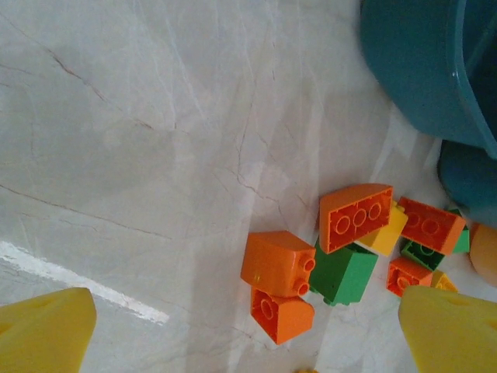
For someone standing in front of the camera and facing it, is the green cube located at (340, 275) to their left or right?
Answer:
Left.
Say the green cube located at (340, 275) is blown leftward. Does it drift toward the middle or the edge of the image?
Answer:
The middle.
